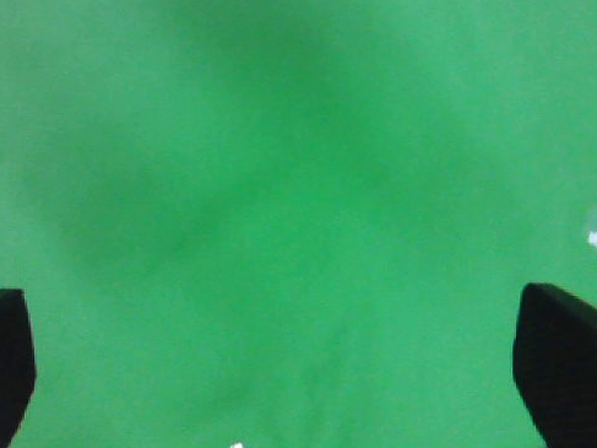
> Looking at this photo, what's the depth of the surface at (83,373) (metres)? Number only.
0.244
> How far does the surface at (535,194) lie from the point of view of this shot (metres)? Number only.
0.247
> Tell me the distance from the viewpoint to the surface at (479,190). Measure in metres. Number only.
0.244
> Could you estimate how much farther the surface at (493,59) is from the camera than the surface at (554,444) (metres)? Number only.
0.122
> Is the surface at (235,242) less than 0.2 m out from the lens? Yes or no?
No
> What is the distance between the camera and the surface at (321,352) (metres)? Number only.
0.250
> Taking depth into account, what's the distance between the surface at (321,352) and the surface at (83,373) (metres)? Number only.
0.095
